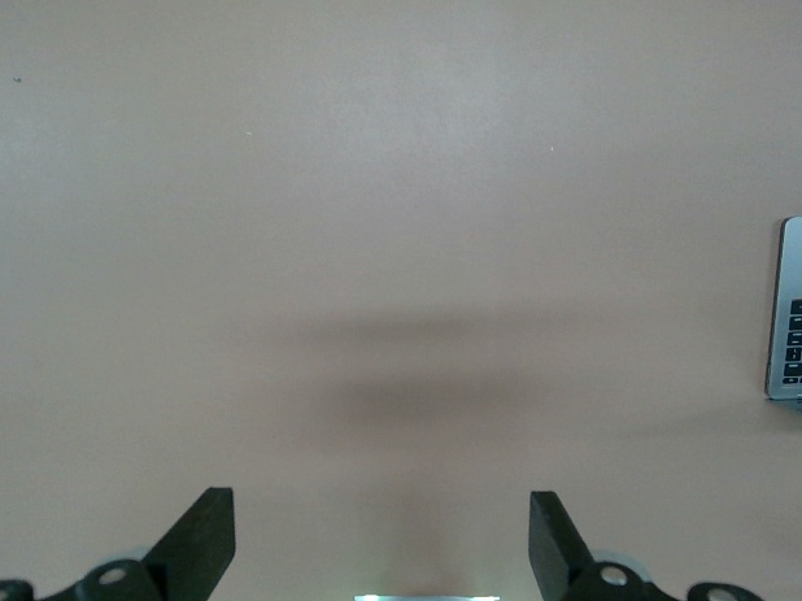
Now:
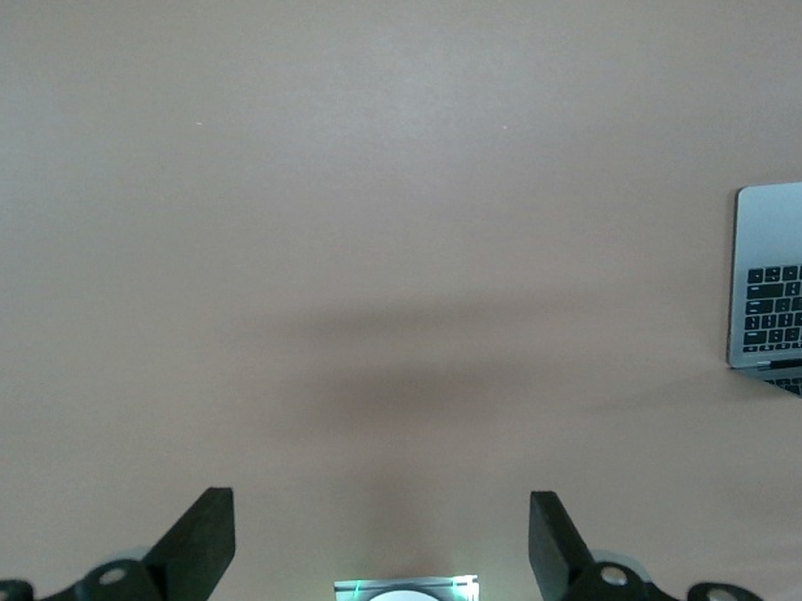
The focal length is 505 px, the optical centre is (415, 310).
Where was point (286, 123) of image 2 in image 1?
[334, 136]
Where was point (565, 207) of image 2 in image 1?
[608, 229]
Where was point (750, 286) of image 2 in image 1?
[793, 316]
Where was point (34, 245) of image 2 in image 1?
[79, 246]
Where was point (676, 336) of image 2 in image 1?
[714, 364]
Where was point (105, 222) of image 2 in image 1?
[150, 226]
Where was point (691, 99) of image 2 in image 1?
[740, 127]
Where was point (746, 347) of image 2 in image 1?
[786, 378]
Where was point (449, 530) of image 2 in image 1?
[474, 549]
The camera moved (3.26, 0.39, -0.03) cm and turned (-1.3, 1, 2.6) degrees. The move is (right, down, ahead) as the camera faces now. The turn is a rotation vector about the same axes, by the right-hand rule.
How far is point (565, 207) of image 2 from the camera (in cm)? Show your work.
Same point in image 1: (608, 229)
Lens distortion: small
Without the rotation = (608, 229) rotated by (1.3, -1, -2.6) degrees = (595, 209)
Disparity in x = 595 - 565 = 30 px
Pixels from centre = 595 - 415 = 180 px
Depth = (focal length * move right - pixels from centre * move ahead) / disparity = (505 * 3.26 - 180 * (-0.03)) / 30 = (1646.3 - (-5.4)) / 30 = 1651.7 / 30 = 55.1 cm
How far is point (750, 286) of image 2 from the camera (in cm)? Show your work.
Same point in image 1: (793, 316)
Lens distortion: small
Without the rotation = (793, 316) rotated by (1.3, -1, -2.6) degrees = (779, 288)
Disparity in x = 779 - 750 = 29 px
Pixels from centre = 779 - 415 = 364 px
Depth = (focal length * move right - pixels from centre * move ahead) / disparity = (505 * 3.26 - 364 * (-0.03)) / 29 = (1646.3 - (-10.92)) / 29 = 1657.22 / 29 = 57.1 cm
